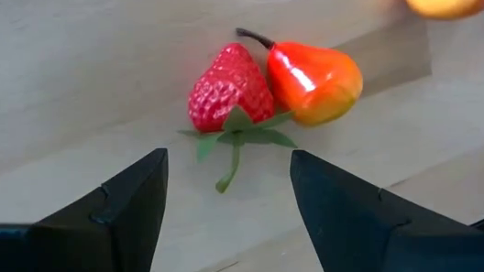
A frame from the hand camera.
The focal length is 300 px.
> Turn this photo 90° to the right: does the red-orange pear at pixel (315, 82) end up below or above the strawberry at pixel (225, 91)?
below
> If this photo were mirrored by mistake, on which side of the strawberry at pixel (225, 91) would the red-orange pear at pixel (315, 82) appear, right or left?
left
